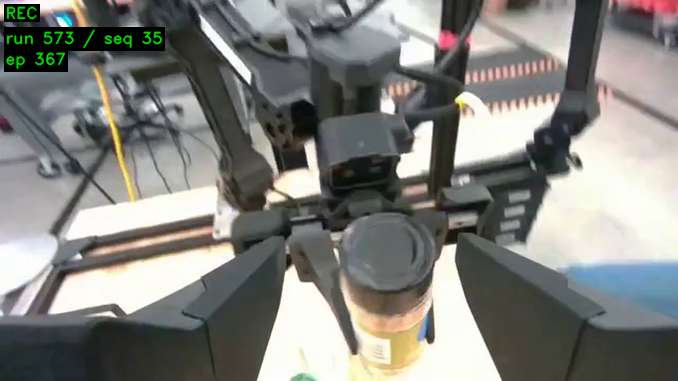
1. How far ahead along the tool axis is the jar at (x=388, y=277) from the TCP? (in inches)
1.0
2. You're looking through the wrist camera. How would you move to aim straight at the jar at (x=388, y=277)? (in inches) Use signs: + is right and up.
[0.3, -1.0]
